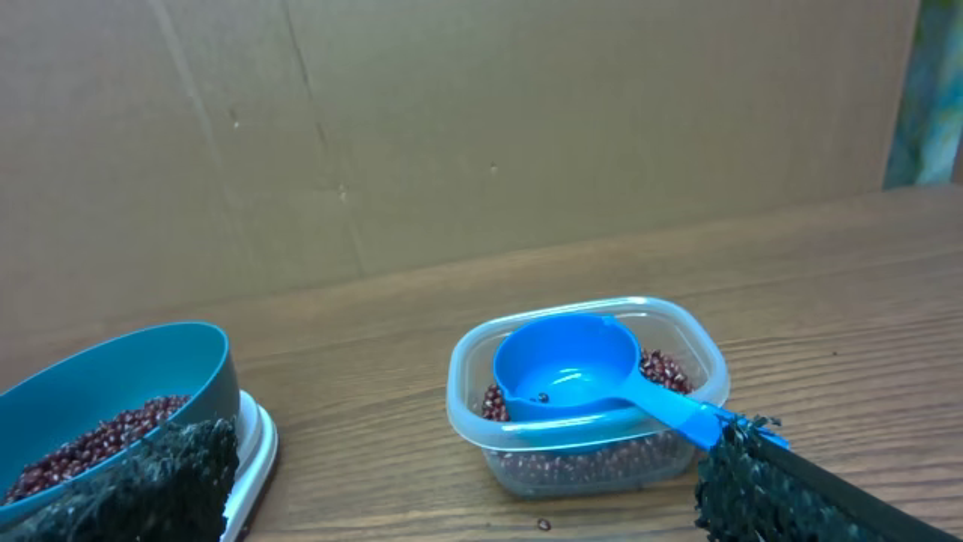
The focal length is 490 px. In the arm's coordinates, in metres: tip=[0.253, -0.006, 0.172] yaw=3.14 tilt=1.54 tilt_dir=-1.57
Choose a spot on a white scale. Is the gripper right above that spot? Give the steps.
White scale: pixel (256, 429)
Going straight down, the gripper lands: below the picture
Offset right in the picture ≈ -0.191 m
Offset up in the picture ≈ 0.193 m
Picture right, in the arm's axes = (cos(yaw), sin(yaw)) = (cos(3.14), sin(3.14)) = (-1.000, 0.002)
Picture up, in the arm's axes = (-sin(yaw), cos(yaw)) = (-0.002, -1.000)
Move = offset right × picture right + offset up × picture up = -0.191 × (-1.000, 0.002) + 0.193 × (-0.002, -1.000) = (0.191, -0.193) m
New position = tip + move = (0.253, -0.006) + (0.191, -0.193) = (0.444, -0.199) m
Length of the move = √(0.191² + (-0.193)²) = 0.272 m
Lined up (within 0.02 m)? 0.272 ≥ 0.02, so no
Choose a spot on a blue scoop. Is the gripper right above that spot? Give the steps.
Blue scoop: pixel (566, 359)
Going straight down, the gripper lands: below the picture
Offset right in the picture ≈ 0.036 m
Offset up in the picture ≈ 0.205 m
Picture right, in the arm's axes = (cos(yaw), sin(yaw)) = (cos(3.14), sin(3.14)) = (-1.000, 0.002)
Picture up, in the arm's axes = (-sin(yaw), cos(yaw)) = (-0.002, -1.000)
Move = offset right × picture right + offset up × picture up = 0.036 × (-1.000, 0.002) + 0.205 × (-0.002, -1.000) = (-0.036, -0.205) m
New position = tip + move = (0.253, -0.006) + (-0.036, -0.205) = (0.217, -0.211) m
Length of the move = √((-0.036)² + (-0.205)²) = 0.208 m
Lined up (within 0.02 m)? 0.208 ≥ 0.02, so no
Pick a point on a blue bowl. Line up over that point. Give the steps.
Blue bowl: pixel (169, 360)
Going straight down, the gripper lands: below the picture
Offset right in the picture ≈ -0.263 m
Offset up in the picture ≈ 0.234 m
Picture right, in the arm's axes = (cos(yaw), sin(yaw)) = (cos(3.14), sin(3.14)) = (-1.000, 0.002)
Picture up, in the arm's axes = (-sin(yaw), cos(yaw)) = (-0.002, -1.000)
Move = offset right × picture right + offset up × picture up = -0.263 × (-1.000, 0.002) + 0.234 × (-0.002, -1.000) = (0.263, -0.235) m
New position = tip + move = (0.253, -0.006) + (0.263, -0.235) = (0.516, -0.241) m
Length of the move = √(0.263² + (-0.235)²) = 0.353 m
Lined up already (within 0.02 m)? 0.353 ≥ 0.02, so no
